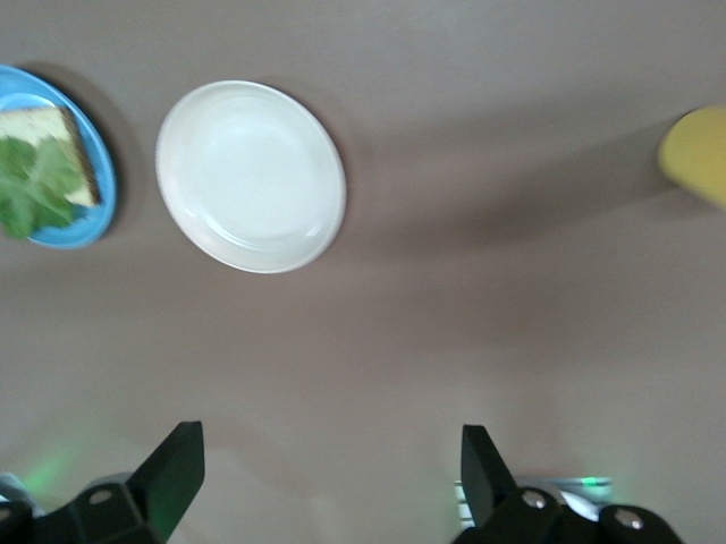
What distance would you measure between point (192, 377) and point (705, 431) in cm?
66.2

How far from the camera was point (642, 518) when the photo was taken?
0.305ft

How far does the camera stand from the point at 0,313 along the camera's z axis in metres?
0.634

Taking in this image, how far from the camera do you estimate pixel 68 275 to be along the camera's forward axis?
579 millimetres

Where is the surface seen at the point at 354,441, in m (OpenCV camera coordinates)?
(-0.016, 0.240, 0.627)

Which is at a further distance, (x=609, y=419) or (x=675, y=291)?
(x=609, y=419)

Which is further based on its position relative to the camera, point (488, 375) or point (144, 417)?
point (144, 417)

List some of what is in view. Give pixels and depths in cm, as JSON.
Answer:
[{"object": "plate", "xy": [100, 170], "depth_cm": 48.4}]

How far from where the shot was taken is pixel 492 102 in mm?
396

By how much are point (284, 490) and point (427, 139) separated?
0.590m

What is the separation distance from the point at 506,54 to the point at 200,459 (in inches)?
15.15

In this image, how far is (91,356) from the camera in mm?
642

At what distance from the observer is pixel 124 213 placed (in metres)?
0.518

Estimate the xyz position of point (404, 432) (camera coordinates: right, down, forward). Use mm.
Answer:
(53, 218, 602)

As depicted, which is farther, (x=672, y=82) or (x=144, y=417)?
(x=144, y=417)

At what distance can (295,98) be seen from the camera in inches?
16.69

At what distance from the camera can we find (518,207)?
0.434 meters

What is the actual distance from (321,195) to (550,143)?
8.89 inches
